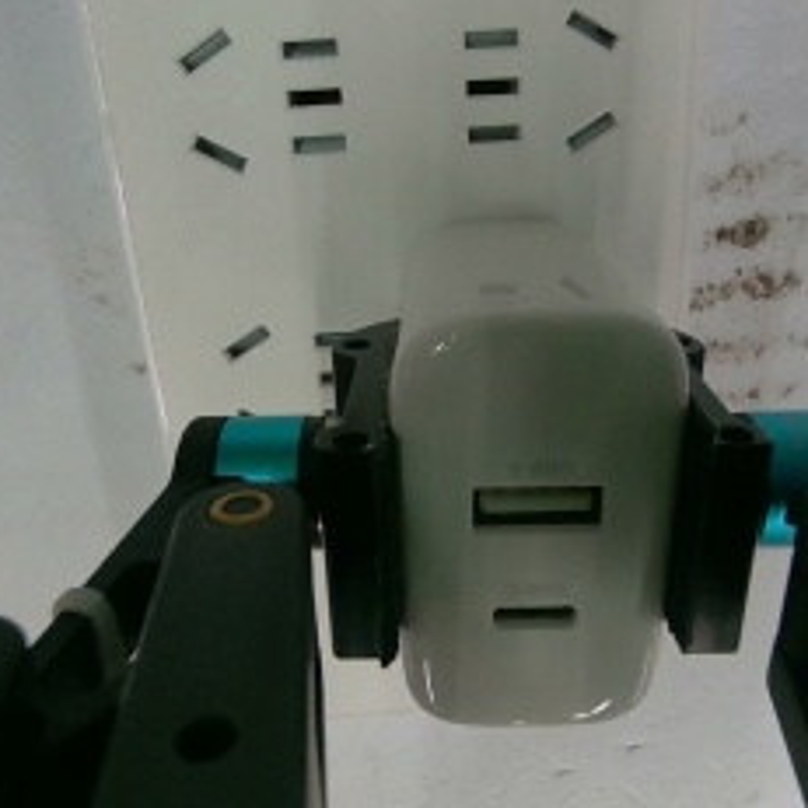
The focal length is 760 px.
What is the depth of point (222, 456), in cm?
8.8
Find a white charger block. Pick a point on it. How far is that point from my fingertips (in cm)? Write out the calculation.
Where the fingertips would meet: at (496, 431), depth ≈ 11.2 cm
White charger block: at (543, 376), depth ≈ 7.9 cm
Forward = object depth − fingertip depth = 7.9 − 11.2 = -3.3 cm
Right of the fingertips ≈ 0.2 cm
Down from the fingertips ≈ -0.8 cm
Distance = √(forward² + right² + down²) = √((-3.3)² + 0.2² + (-0.8)²) = 3.4 cm
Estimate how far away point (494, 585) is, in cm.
8.9
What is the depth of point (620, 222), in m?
0.12
